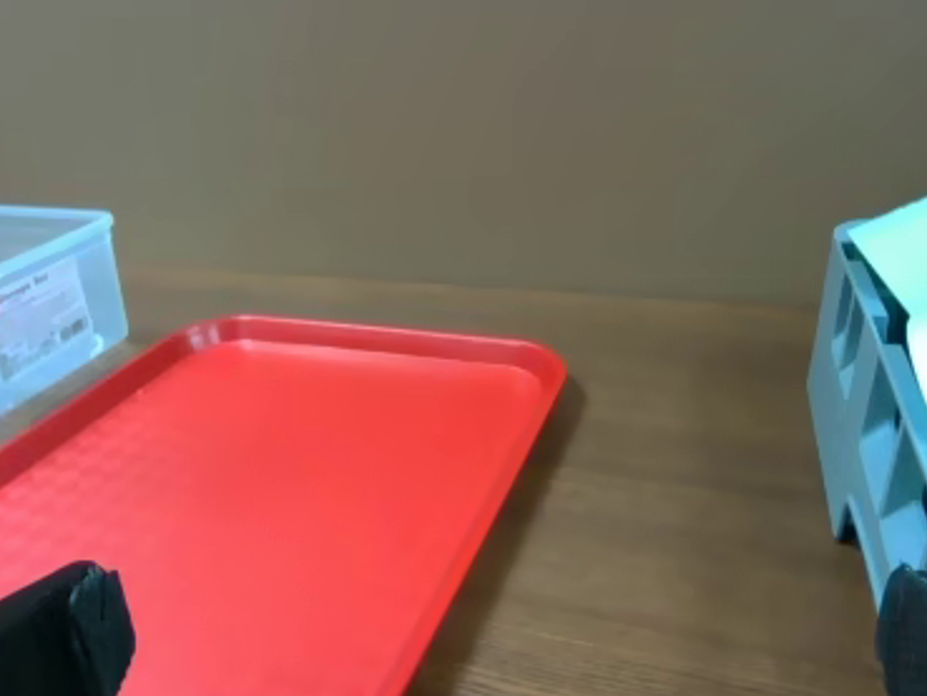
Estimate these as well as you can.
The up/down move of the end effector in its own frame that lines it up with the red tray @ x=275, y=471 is 7.9 in down.
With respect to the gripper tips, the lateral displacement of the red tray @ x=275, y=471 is 5.1 in to the left.
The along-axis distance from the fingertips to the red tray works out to 11.9 in.
